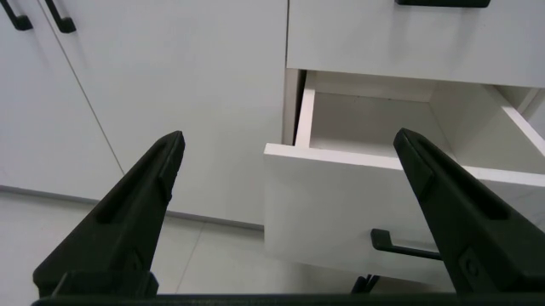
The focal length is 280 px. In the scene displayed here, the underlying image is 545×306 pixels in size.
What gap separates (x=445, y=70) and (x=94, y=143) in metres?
0.659

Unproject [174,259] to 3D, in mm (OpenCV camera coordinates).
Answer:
(-244, 257, 696)

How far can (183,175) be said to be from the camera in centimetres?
61.2

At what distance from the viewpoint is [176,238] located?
738 mm

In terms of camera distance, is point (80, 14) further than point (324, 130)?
No

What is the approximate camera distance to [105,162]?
0.626 meters

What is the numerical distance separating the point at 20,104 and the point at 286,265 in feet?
2.192

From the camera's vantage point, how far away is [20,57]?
0.483 meters

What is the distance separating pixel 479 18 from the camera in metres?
0.340

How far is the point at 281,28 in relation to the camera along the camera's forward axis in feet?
1.253

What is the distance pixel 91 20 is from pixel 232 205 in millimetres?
431

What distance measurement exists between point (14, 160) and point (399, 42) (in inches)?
34.41

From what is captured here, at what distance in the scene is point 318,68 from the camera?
0.410 meters

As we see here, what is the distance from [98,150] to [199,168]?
228 mm

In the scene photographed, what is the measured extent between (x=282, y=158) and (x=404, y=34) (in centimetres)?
25.0

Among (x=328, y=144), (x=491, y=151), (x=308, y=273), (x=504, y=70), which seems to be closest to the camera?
(x=504, y=70)

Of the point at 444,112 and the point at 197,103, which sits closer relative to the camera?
the point at 197,103

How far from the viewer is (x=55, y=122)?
572 millimetres

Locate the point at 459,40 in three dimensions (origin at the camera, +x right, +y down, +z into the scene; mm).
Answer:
(242, -151, 358)

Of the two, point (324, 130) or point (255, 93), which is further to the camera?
point (324, 130)

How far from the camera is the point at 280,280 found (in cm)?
65.9

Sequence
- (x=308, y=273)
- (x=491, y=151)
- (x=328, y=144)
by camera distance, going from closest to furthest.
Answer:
(x=491, y=151) → (x=328, y=144) → (x=308, y=273)

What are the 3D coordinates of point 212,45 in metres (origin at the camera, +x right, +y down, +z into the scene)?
(-0.088, -0.165, 0.412)
